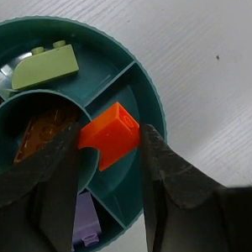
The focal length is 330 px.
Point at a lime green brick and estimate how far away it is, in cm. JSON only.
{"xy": [45, 67], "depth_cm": 22.7}
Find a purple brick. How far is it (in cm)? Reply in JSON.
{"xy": [87, 223], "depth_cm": 18.4}
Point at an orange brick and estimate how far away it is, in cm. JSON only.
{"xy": [112, 132], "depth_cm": 14.0}
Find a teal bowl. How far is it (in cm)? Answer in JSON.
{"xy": [44, 22], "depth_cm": 19.9}
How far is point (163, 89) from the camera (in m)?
0.30
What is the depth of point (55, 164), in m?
0.10
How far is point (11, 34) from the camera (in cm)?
20.7
